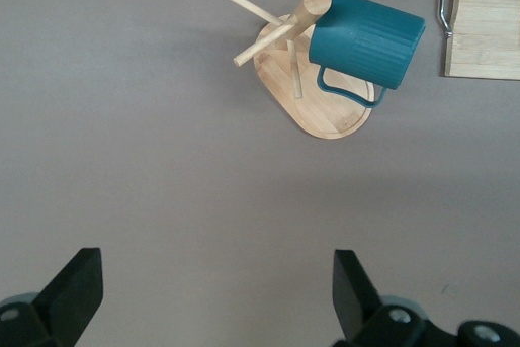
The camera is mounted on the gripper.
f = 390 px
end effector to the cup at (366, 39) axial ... 9.0 in
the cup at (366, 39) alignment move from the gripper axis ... right by 5.2 in, then up by 4.9 in
